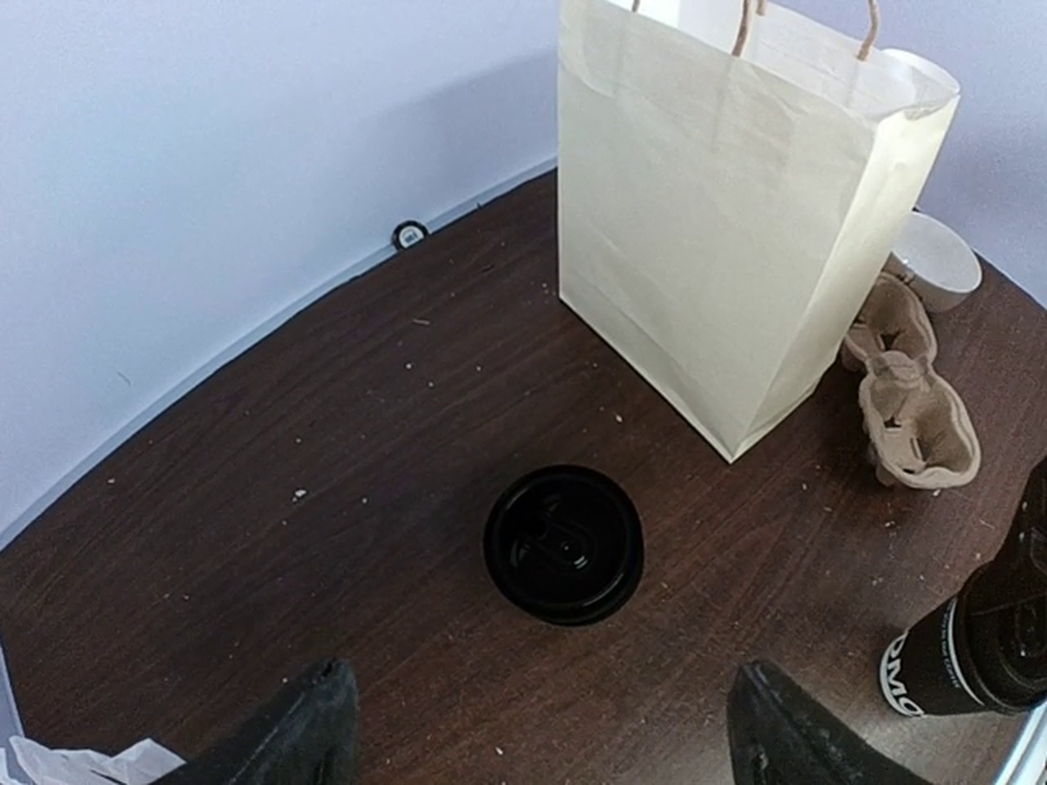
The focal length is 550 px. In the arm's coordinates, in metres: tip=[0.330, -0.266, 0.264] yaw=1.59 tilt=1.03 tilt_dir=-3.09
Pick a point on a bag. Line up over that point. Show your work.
Bag: pixel (746, 154)
Going straight down, the gripper lands at: (566, 728)
Gap right in the image ≈ 0.091 m
Gap up in the image ≈ 0.209 m
Image right, in the arm's axes = (cos(yaw), sin(yaw)) = (cos(1.59), sin(1.59)) = (-0.019, 1.000)
Image up, in the arm's axes = (-sin(yaw), cos(yaw)) = (-1.000, -0.019)
Move = gap right × image right + gap up × image up = 0.091 × (-0.019, 1.000) + 0.209 × (-1.000, -0.019) = (-0.211, 0.087) m
Goal = tip + move = (0.330, -0.266) + (-0.211, 0.087) = (0.119, -0.179) m
Length of the move = √((-0.211)² + 0.087²) = 0.228 m
Lined up before moving (within 0.02 m)? 0.228 ≥ 0.02, so no
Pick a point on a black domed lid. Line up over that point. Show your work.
Black domed lid: pixel (565, 538)
Going straight down, the gripper lands at: (566, 728)
Gap right in the image ≈ 0.001 m
Gap up in the image ≈ 0.108 m
Image right, in the arm's axes = (cos(yaw), sin(yaw)) = (cos(1.59), sin(1.59)) = (-0.019, 1.000)
Image up, in the arm's axes = (-sin(yaw), cos(yaw)) = (-1.000, -0.019)
Move = gap right × image right + gap up × image up = 0.001 × (-0.019, 1.000) + 0.108 × (-1.000, -0.019) = (-0.108, -0.001) m
Goal = tip + move = (0.330, -0.266) + (-0.108, -0.001) = (0.222, -0.267) m
Length of the move = √((-0.108)² + (-0.001)²) = 0.108 m
Lined up before moving (within 0.02 m)? 0.108 ≥ 0.02, so no
